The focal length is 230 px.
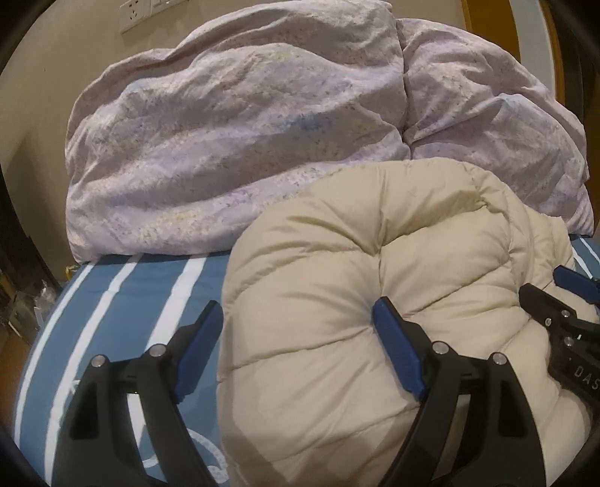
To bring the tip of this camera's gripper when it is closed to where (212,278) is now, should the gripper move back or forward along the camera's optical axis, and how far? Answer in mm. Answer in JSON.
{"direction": "forward", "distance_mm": 128}

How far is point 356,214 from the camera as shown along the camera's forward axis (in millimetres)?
130

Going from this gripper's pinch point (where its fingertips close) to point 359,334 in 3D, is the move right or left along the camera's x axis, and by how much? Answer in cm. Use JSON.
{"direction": "right", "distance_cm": 2.9}

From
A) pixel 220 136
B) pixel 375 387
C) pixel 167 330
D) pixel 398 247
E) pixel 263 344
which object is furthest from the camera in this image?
pixel 220 136

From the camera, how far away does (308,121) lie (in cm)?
22.9

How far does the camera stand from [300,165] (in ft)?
0.859

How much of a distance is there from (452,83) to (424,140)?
0.099 metres

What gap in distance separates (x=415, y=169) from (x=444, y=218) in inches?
1.67

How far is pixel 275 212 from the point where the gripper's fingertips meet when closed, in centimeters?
5.9

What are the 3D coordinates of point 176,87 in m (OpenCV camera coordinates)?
(-0.154, -0.199, 0.210)

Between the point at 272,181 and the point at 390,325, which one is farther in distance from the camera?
the point at 272,181

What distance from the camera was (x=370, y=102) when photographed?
226mm

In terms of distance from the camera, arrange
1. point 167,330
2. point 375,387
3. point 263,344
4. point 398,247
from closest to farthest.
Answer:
1. point 375,387
2. point 263,344
3. point 398,247
4. point 167,330

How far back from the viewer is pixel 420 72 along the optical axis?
0.705 feet

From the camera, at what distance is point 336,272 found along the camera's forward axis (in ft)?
0.371

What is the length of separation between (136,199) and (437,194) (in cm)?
35.2

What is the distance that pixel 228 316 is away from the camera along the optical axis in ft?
0.409

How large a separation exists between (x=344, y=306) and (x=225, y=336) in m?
0.067

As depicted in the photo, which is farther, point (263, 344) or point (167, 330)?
point (167, 330)

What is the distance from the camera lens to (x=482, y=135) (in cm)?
20.8

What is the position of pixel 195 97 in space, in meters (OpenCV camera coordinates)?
(-0.125, -0.179, 0.218)

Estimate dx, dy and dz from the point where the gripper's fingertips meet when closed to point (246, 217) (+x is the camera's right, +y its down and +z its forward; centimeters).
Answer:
(-6.0, -6.7, 13.2)

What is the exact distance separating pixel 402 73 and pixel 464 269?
0.925 feet

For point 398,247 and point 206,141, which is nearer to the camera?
point 398,247

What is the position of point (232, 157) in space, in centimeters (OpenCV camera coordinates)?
(-7.7, -10.2, 24.9)

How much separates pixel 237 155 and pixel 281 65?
4.80 inches

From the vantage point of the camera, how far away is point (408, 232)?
0.419 ft
